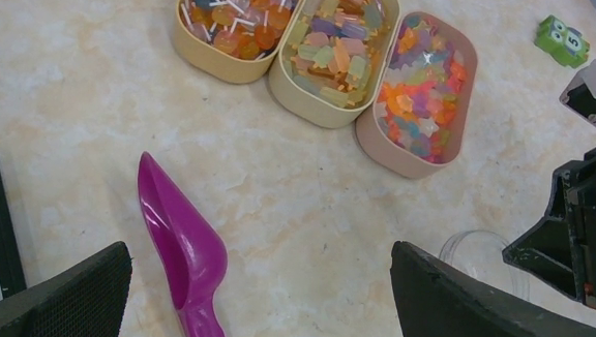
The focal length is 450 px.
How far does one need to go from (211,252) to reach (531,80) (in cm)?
49.6

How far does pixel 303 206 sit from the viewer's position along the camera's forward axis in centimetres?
41.4

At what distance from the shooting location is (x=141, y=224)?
35.2 centimetres

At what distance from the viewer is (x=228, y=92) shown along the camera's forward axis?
0.43 meters

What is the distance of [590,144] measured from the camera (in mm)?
600

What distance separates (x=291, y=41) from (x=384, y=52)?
96 mm

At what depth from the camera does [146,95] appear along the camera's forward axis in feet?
1.31

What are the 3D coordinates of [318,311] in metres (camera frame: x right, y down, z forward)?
(0.017, 0.123, 0.378)

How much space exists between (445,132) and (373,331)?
0.726ft

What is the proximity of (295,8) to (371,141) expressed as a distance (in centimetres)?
15.0

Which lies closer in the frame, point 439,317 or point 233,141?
point 439,317

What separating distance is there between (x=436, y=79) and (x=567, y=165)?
216 millimetres

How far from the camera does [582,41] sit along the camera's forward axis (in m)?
0.65

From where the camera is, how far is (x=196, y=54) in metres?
0.41

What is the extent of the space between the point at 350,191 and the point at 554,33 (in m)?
0.41

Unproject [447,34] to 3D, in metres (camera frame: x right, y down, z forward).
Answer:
(0.167, -0.151, 0.529)

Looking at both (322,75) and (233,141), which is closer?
(233,141)

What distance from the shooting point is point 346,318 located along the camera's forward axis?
1.264ft

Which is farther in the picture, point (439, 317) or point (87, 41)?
point (87, 41)

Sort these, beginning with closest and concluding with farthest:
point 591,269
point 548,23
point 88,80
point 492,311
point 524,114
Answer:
point 492,311
point 591,269
point 88,80
point 524,114
point 548,23

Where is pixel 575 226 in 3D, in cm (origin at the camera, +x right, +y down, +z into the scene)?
(18.6, 4.0, 31.3)

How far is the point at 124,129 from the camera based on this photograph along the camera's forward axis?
0.38 metres

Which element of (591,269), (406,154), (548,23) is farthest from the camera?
(548,23)
